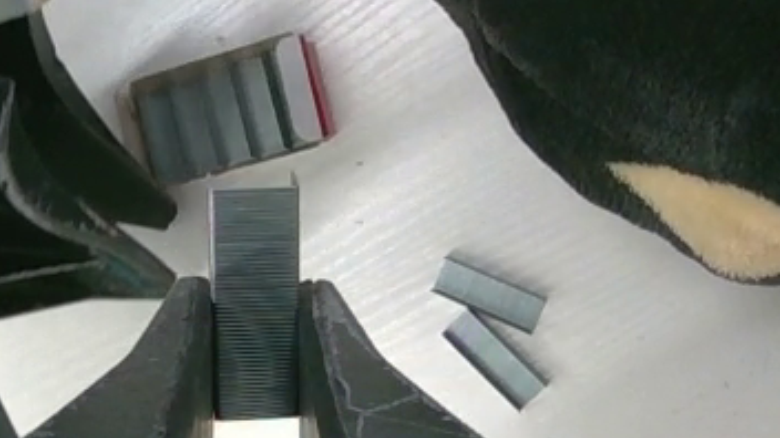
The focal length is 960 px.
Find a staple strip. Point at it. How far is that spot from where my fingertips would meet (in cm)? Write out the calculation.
Where the fingertips would meet: at (257, 297), depth: about 15.0 cm
Staple strip: at (258, 235), depth: about 13.4 cm
Ahead = object depth - fingertip depth = 13.4 - 15.0 = -1.6 cm
Right of the fingertips: about 0.0 cm
Down from the fingertips: about -1.0 cm
Straight-line distance = sqrt(ahead^2 + right^2 + down^2) = sqrt((-1.6)^2 + 0.0^2 + (-1.0)^2) = 1.9 cm
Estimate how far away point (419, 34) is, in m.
0.334
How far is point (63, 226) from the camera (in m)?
0.278
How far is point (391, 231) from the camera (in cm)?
33.5
